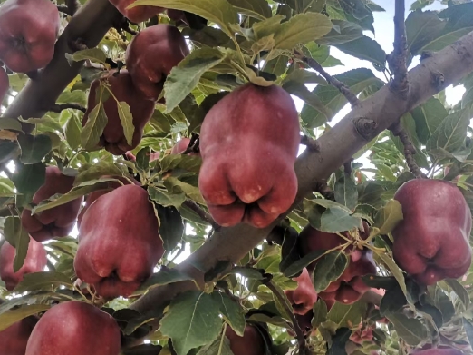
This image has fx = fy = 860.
How wide do my fingers need to spread to hold the tree branch located at (329, 78) in cm? Number only. 0.6
To pick up the ripe red apple located at (249, 156), how wide is it across in cm? Number only. 6.0
Please tell me how long the ripe red apple located at (249, 156) is. Measure in cm. Number only. 8.7
The small branch located at (291, 315) and the ripe red apple located at (249, 156): which one is nearer to the camera? ripe red apple
